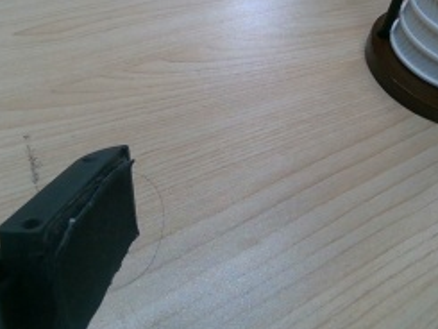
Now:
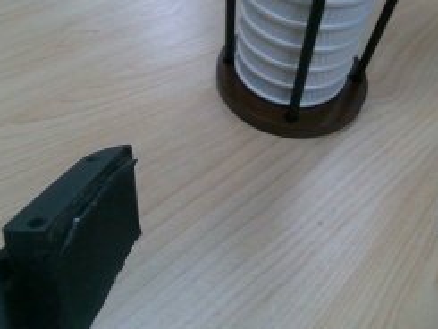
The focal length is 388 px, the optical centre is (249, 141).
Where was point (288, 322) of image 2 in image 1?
out of view
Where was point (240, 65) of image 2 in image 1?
[400, 38]
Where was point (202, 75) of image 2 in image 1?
[350, 46]
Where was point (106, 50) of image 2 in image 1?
[252, 6]
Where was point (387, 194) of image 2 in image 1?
out of view
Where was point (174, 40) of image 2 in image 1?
[320, 7]
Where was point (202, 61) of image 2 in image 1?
[349, 32]
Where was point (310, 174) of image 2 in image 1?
out of view
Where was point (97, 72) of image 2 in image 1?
[243, 25]
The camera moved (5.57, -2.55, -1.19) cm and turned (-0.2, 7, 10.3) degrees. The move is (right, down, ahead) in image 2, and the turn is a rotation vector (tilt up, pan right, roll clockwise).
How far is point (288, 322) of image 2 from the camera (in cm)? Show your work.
In image 1: out of view, so can't triangulate
Estimated depth ~ 17.9 cm
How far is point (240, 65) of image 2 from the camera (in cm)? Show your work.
In image 1: (400, 38)
Lens distortion: small
Corrected for the turn = (400, 38) rotated by (0.2, -7, -10.3) degrees = (328, 20)
Parallax in x = 328 - 240 = 88 px
Pixels from centre = 328 - 249 = 79 px
Depth = (focal length * move right - pixels from centre * move ahead) / parallax = (388 * 5.57 - 79 * (-1.19)) / 88 = (2161.16 - (-94.01)) / 88 = 2255.17 / 88 = 25.6 cm
